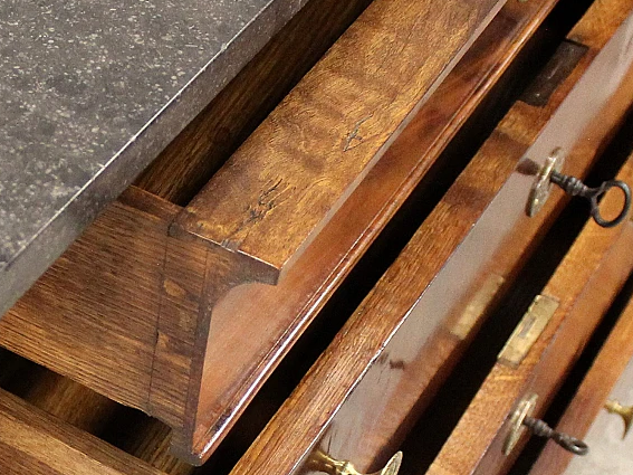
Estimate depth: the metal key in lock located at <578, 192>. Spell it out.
six feet

